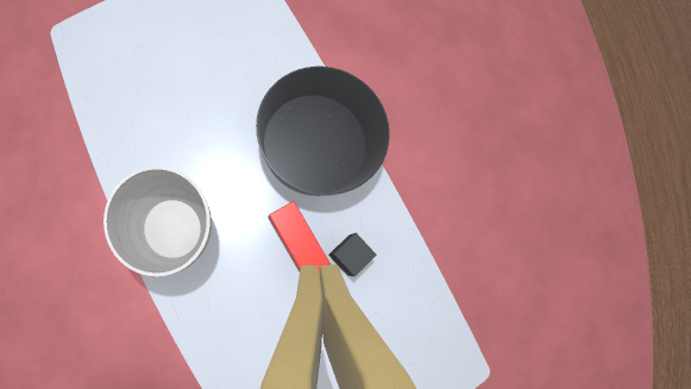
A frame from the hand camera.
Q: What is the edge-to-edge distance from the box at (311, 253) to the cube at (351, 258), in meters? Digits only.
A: 0.007
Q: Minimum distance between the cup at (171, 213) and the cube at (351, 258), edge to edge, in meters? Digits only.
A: 0.116
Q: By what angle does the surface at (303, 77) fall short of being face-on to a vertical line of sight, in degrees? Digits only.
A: 82
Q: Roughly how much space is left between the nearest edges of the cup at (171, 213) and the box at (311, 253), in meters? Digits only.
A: 0.056
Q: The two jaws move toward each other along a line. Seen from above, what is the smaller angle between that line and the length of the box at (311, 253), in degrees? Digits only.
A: 61
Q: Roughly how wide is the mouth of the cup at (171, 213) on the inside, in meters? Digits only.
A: 0.085
